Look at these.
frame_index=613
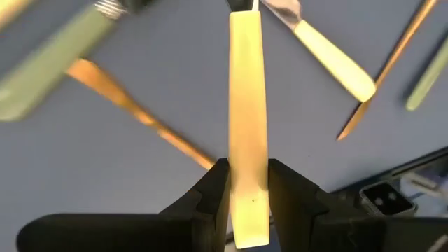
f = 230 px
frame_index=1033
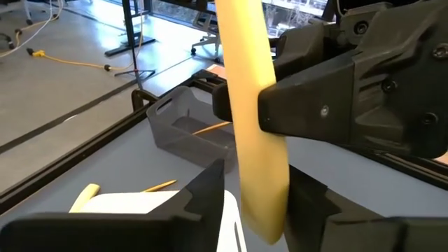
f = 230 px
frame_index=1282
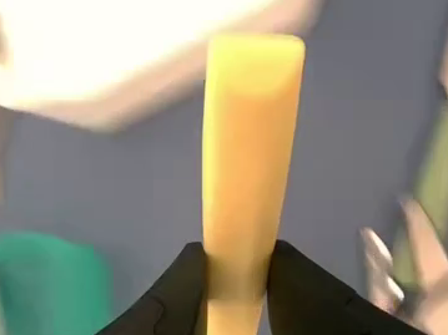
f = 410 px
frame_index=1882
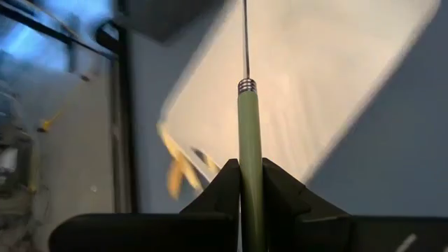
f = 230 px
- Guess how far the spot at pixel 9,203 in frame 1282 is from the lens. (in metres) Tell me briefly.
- 0.28 m.
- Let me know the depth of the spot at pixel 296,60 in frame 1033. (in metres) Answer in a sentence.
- It's roughly 0.10 m from the lens.
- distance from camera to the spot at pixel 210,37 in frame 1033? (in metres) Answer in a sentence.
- Its depth is about 3.13 m.
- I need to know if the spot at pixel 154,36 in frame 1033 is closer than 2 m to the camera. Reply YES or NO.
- NO.
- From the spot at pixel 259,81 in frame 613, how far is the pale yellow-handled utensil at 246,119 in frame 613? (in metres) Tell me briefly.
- Roughly 0.02 m.
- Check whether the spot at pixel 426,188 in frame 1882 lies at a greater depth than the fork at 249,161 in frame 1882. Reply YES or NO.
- YES.
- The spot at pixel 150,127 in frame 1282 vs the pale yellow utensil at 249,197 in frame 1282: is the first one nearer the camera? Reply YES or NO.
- NO.
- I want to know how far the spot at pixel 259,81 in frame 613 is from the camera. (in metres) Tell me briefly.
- Maybe 0.10 m.
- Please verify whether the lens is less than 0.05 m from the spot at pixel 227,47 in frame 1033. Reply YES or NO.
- NO.
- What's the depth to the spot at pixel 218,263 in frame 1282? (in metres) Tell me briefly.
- Depth: 0.10 m.
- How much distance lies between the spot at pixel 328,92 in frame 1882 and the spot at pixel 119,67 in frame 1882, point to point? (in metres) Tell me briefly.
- ~0.35 m
